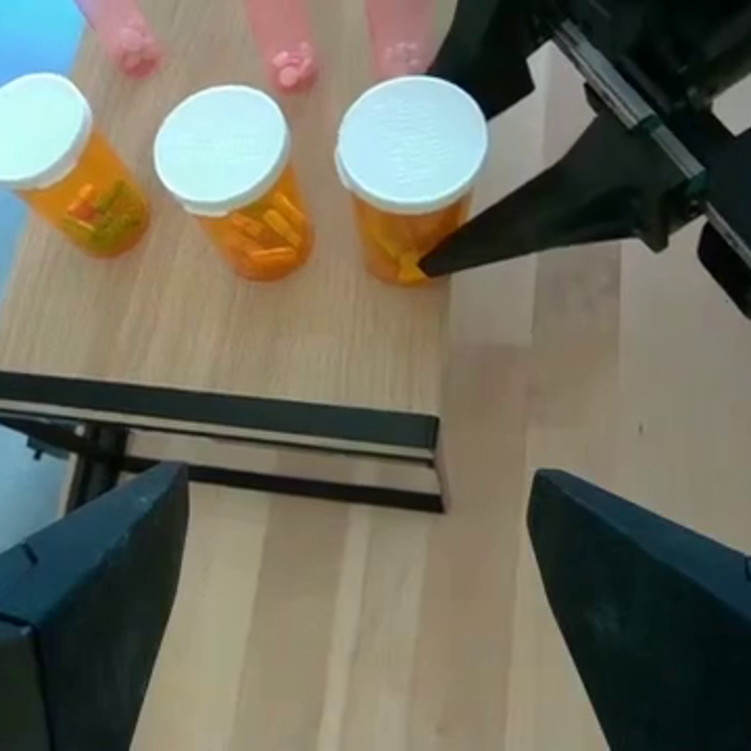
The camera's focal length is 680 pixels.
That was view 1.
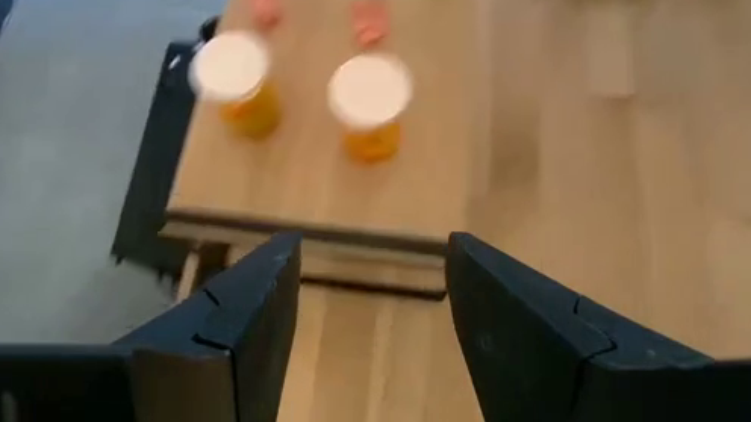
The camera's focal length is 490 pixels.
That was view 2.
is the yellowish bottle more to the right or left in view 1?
left
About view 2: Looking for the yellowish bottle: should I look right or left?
left
